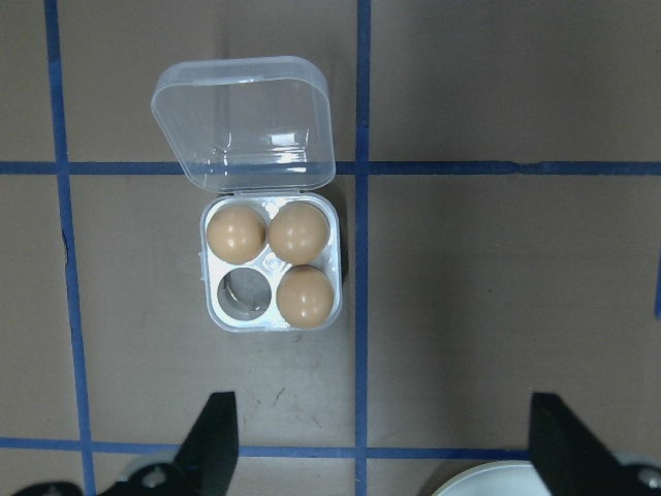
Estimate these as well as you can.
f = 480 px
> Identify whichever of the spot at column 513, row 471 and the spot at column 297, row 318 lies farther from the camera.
spot at column 513, row 471
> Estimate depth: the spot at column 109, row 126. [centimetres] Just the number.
37.3
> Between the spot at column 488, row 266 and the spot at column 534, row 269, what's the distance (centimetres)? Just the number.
3.7
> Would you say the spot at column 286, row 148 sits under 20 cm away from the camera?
no
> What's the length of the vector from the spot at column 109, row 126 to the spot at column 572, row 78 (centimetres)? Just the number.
35.5
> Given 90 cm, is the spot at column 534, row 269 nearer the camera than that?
yes
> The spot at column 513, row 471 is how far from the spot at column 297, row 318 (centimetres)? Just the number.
22.9
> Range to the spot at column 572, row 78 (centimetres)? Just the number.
35.6
